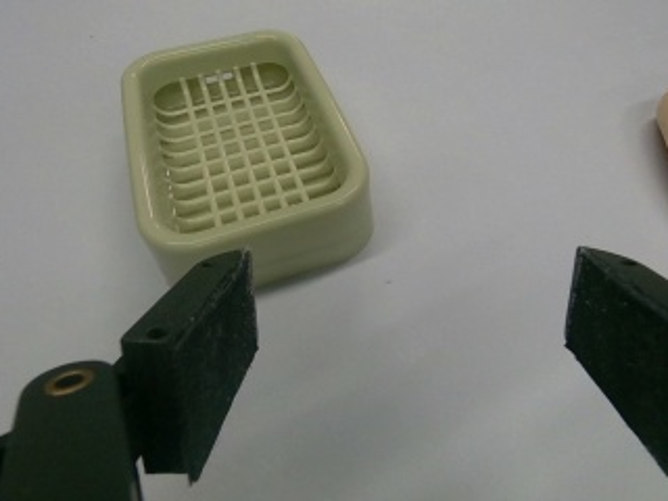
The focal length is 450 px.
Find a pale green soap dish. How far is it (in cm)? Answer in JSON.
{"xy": [249, 168], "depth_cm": 18.9}
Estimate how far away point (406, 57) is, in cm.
26.3
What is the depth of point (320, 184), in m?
0.183
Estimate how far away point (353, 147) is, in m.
0.175
